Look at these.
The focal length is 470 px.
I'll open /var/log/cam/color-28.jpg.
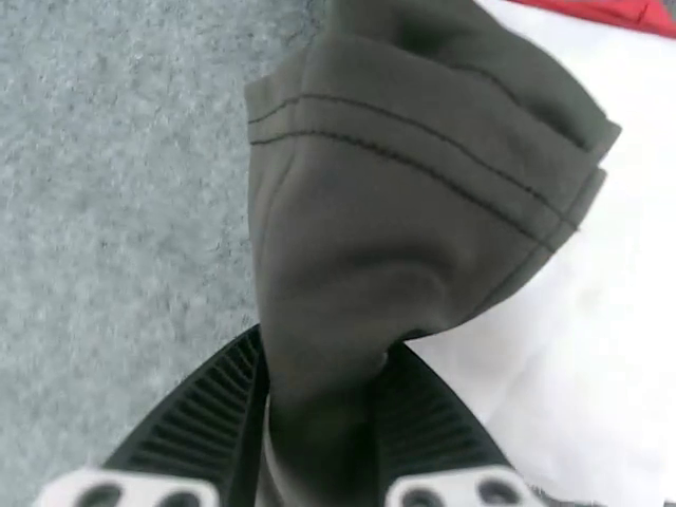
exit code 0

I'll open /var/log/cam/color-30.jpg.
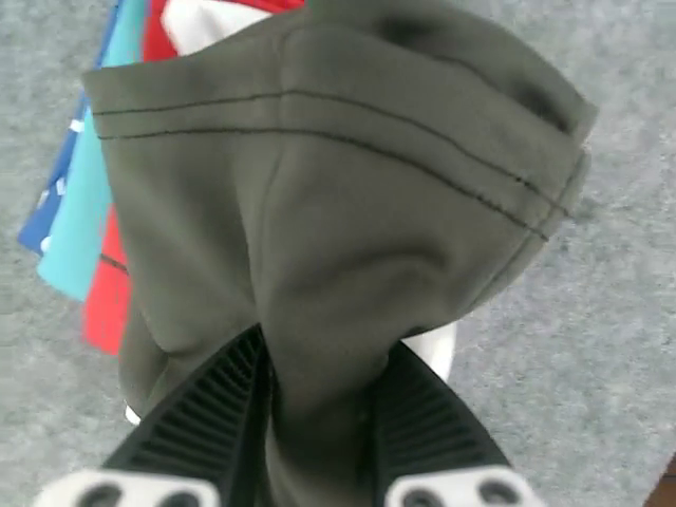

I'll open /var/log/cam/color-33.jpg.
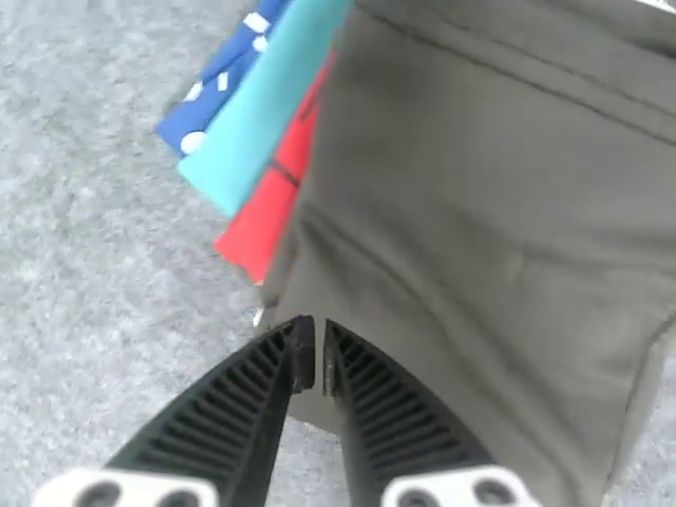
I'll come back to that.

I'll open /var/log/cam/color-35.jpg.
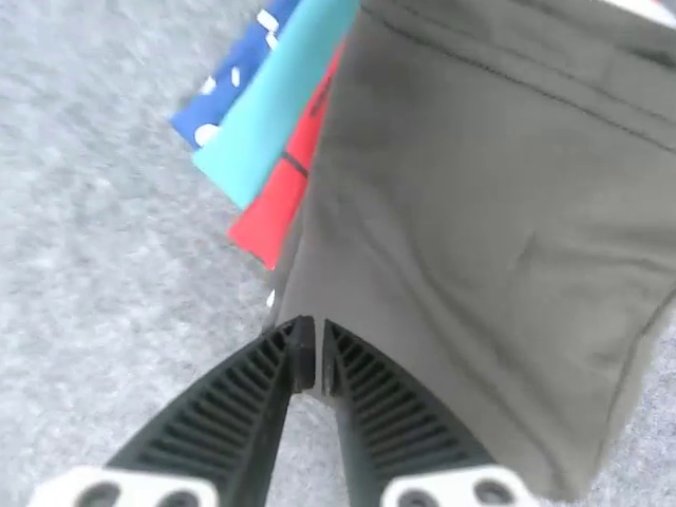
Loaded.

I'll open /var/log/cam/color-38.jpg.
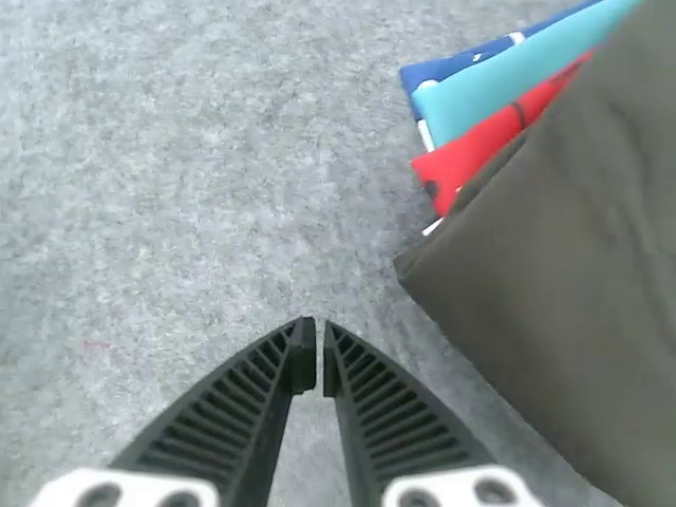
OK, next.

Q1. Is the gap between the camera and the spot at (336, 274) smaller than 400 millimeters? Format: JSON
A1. {"estimate": true}

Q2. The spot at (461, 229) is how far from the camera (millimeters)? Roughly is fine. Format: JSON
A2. {"estimate_mm": 180}

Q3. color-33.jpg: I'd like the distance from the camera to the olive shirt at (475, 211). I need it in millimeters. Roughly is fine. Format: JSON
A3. {"estimate_mm": 212}

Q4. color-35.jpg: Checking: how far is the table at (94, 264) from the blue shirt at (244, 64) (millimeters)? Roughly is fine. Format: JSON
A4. {"estimate_mm": 134}

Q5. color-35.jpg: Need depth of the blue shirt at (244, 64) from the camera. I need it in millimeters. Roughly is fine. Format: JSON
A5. {"estimate_mm": 213}

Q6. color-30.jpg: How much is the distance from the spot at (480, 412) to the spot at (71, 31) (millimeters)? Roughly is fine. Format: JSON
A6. {"estimate_mm": 273}

